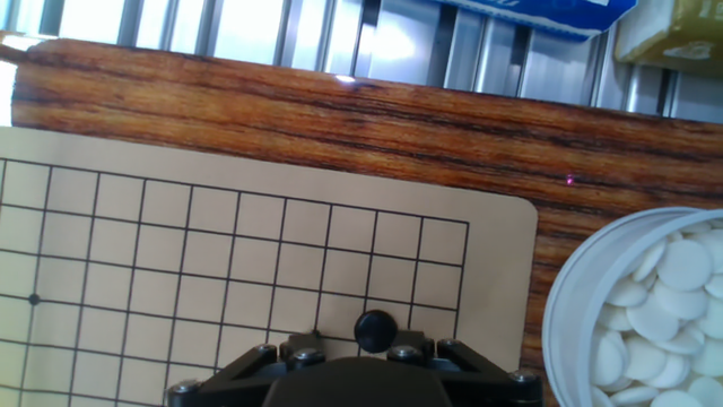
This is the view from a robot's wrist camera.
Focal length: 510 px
Q1. Find the depth of pixel <669, 37>. Use inches. Return JSON.
A1. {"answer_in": 8.7}

Q2. Looking at this photo, what's the depth of pixel <285, 266>? Use inches. Return JSON.
A2. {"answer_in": 10.1}

Q3. Please compute the straight-line distance between pixel <480, 348> and pixel <285, 266>. Use inches. Return JSON.
A3. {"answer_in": 4.2}

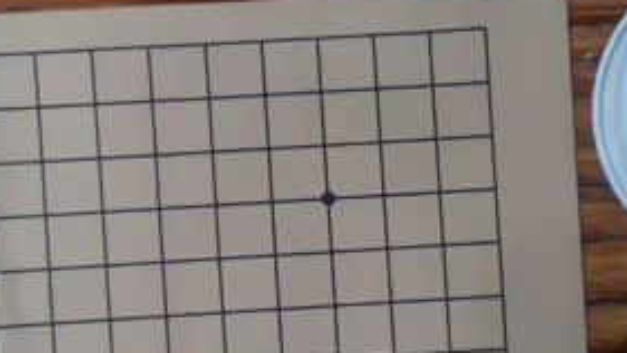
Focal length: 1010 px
Q4. Find the depth of pixel <387, 59>. Use inches. Return JSON.
A4. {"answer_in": 16.6}

Q5. Looking at this photo, what's the depth of pixel <309, 217>? Use inches. Return JSON.
A5. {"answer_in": 16.5}

Q6. Please compute the straight-line distance between pixel <567, 208> and pixel <237, 150>. Use inches. Return JSON.
A6. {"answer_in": 5.5}

